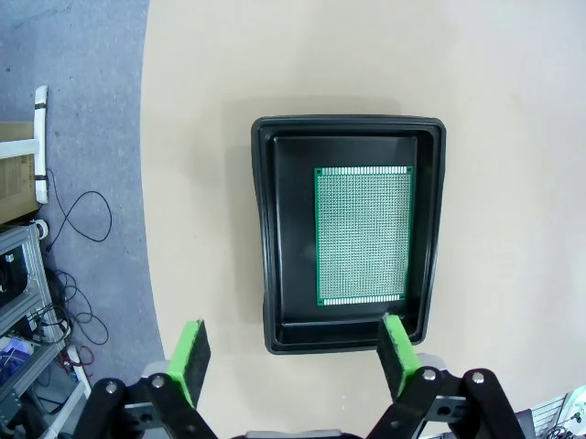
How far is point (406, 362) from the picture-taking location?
100 mm

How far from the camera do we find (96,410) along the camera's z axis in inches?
3.28

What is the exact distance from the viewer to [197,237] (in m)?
0.264

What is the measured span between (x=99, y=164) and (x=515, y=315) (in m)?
1.294

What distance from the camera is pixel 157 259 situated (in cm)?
26.9

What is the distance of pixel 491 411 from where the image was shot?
0.238ft

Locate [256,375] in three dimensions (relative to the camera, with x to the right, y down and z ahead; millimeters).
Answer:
(-36, 151, 305)

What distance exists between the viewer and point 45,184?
3.528ft

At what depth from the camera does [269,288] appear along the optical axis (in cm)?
24.6

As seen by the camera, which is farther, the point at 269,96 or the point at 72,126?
the point at 72,126

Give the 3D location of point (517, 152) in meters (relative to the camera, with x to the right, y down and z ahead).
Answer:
(0.205, -0.066, 0.249)

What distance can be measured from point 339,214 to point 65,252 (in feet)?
4.501

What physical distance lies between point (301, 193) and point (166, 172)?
0.109 meters

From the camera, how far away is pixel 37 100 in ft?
3.192

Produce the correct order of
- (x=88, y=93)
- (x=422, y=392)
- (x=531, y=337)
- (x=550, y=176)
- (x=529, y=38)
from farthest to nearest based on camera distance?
(x=88, y=93), (x=531, y=337), (x=550, y=176), (x=529, y=38), (x=422, y=392)

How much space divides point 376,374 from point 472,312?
4.57 inches

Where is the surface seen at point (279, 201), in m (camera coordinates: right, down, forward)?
(-0.010, -0.017, 0.255)

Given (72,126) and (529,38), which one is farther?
(72,126)

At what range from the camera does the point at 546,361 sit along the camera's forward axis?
32.3cm

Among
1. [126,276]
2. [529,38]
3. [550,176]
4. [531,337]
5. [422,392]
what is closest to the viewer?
[422,392]

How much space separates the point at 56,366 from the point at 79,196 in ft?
3.502

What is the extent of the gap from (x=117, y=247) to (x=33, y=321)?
537 millimetres

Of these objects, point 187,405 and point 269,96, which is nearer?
point 187,405
